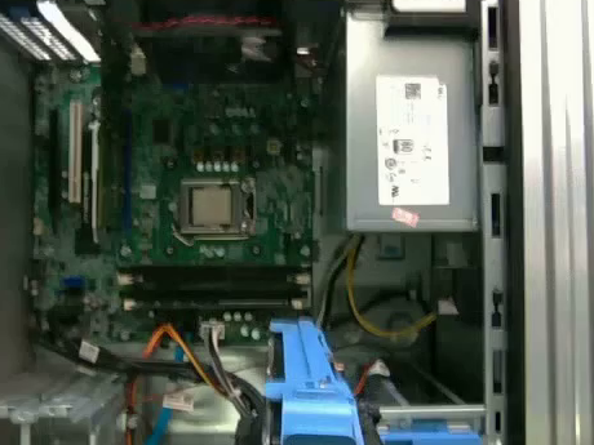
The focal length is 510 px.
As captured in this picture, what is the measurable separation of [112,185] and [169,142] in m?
0.061

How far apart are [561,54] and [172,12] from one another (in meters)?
0.362

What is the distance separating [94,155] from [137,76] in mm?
79

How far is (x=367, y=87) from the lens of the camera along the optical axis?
31.0 centimetres

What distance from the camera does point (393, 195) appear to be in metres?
0.310

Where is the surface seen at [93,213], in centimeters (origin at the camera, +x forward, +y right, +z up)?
(42.4, -17.2, 0.8)

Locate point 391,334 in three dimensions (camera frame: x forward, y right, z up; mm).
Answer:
(456, 84, -100)

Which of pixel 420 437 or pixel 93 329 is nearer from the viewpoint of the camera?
pixel 420 437

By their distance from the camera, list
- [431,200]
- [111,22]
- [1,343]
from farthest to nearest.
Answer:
1. [1,343]
2. [111,22]
3. [431,200]

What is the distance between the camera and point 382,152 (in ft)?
1.015

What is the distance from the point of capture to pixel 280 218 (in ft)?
1.466

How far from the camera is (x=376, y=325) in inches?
17.93

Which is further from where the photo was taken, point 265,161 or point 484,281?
point 265,161

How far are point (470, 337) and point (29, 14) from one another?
0.347 m

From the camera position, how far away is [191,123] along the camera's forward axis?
44.8 cm

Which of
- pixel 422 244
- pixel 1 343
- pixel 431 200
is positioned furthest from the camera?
pixel 422 244

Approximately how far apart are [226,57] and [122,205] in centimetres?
15.7

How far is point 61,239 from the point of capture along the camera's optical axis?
0.430m

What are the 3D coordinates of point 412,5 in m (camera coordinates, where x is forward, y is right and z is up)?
(0.301, 0.067, 0.126)

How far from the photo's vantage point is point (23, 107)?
1.355ft

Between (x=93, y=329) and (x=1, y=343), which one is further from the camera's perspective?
(x=93, y=329)

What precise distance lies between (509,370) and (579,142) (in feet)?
0.909

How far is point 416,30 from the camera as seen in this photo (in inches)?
12.32
